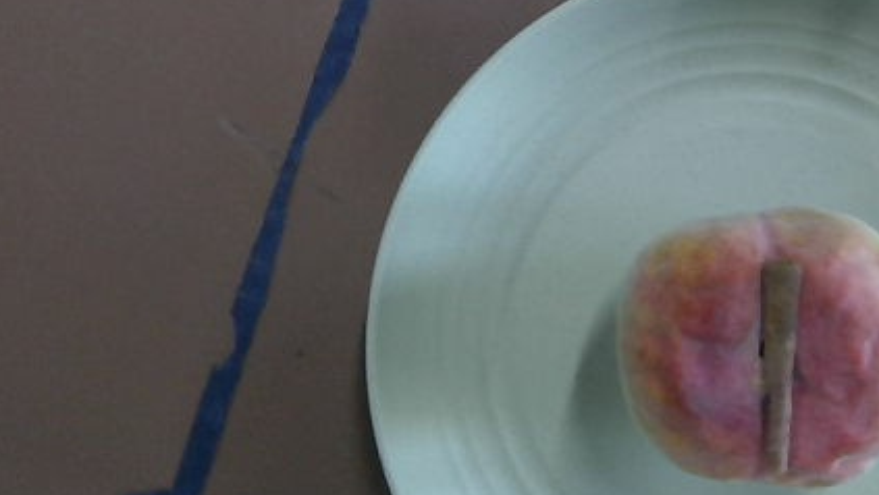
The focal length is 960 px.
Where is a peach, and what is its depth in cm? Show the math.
Position in the image: (767, 329)
Opposite edges: (770, 213), (770, 479)
Size in pixels = 479 - 213 = 266 px
True size ≈ 6.4 cm
Depth = focal length × true size / size in pixels = 960 × 6.4 / 266 = 23.1 cm
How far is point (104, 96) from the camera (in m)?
0.32
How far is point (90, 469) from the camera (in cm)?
30.1
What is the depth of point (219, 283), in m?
0.31
